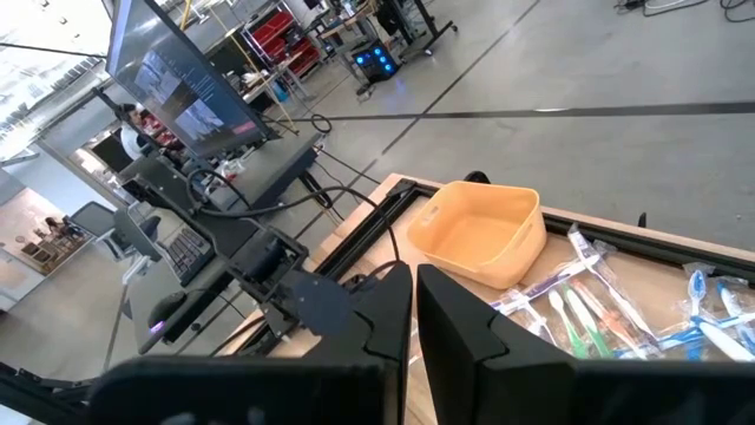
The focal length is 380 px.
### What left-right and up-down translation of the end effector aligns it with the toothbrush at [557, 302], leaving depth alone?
Right: 21.1 cm / down: 21.0 cm.

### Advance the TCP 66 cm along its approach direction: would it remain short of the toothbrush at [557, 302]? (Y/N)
N.

